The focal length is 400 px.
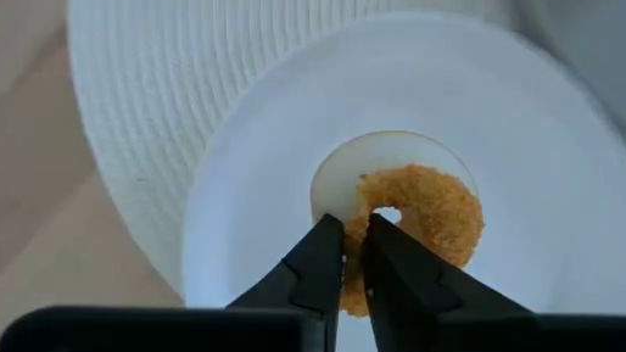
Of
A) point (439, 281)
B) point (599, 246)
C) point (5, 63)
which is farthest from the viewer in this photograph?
point (599, 246)

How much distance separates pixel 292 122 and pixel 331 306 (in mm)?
105

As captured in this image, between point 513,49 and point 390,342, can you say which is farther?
point 513,49

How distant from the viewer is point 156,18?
16.2cm

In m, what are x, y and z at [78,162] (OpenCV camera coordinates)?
(-0.094, -0.005, 0.156)

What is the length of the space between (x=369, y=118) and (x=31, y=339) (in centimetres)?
14.6

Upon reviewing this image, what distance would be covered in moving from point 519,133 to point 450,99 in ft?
0.117

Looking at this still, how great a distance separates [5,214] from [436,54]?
18.7cm

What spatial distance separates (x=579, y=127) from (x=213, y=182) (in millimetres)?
158

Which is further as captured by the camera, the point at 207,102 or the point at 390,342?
the point at 207,102

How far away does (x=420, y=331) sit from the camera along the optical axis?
0.208 feet

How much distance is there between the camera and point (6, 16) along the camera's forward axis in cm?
15.5

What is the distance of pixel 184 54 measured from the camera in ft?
0.536

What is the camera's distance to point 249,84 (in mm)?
165

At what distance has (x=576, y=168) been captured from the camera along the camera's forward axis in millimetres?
176

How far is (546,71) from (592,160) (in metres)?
0.045

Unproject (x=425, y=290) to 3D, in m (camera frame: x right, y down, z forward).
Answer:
(0.019, 0.019, 0.066)

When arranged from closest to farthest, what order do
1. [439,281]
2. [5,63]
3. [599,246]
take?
[439,281]
[5,63]
[599,246]

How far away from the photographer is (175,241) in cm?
15.8

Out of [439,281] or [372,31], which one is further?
[372,31]

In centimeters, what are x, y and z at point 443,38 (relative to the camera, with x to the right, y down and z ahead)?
(5.7, -6.0, 16.9)

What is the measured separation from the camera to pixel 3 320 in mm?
150

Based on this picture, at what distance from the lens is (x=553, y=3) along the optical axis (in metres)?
0.186
